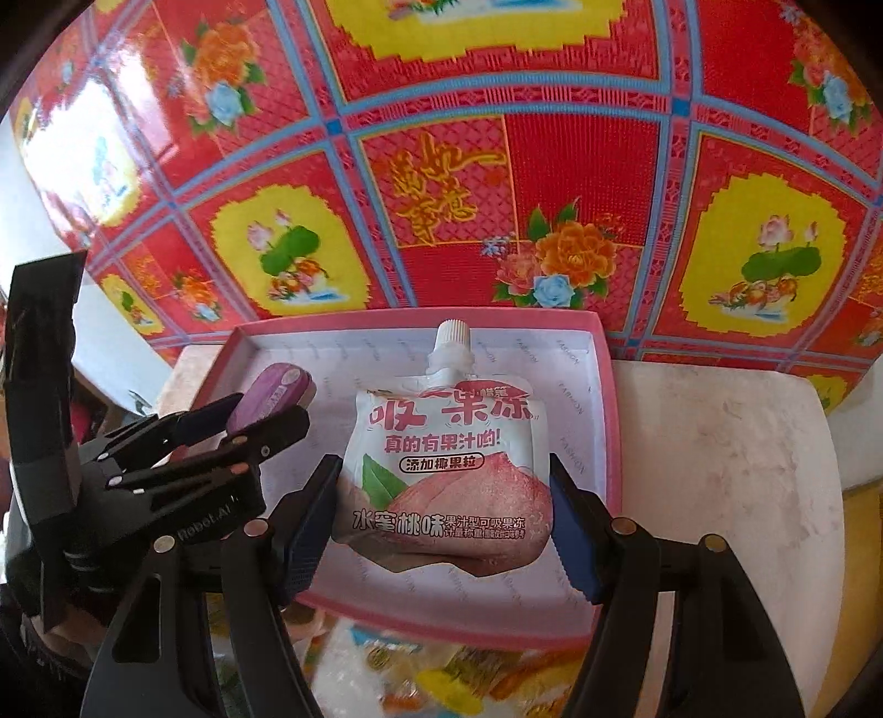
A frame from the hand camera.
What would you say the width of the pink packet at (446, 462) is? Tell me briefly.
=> Around 64 mm, I'd say.
